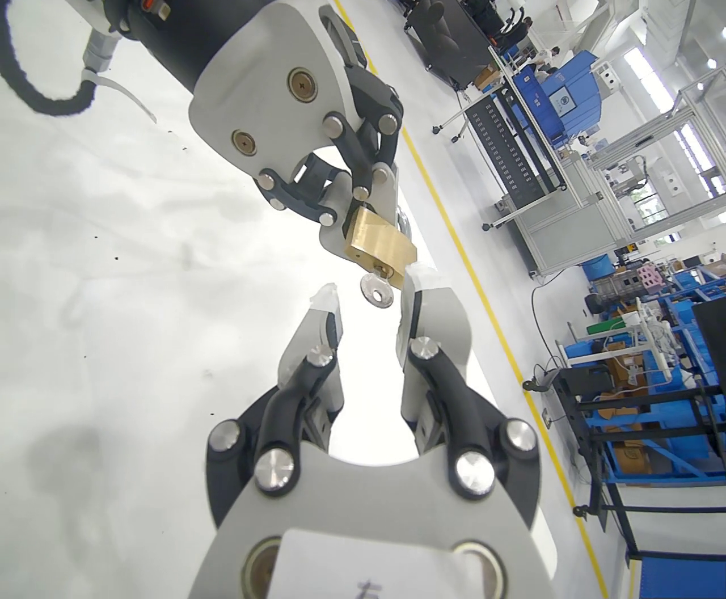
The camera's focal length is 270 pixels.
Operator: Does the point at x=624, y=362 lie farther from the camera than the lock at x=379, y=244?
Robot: yes
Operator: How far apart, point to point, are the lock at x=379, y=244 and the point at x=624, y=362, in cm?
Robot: 336.3 centimeters
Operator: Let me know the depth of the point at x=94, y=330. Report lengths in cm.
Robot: 18.4 centimeters
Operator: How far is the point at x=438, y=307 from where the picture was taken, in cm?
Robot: 10.3 centimeters
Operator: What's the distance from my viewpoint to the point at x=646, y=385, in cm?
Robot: 217.3 centimeters
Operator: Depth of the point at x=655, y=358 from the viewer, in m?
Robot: 2.089 meters
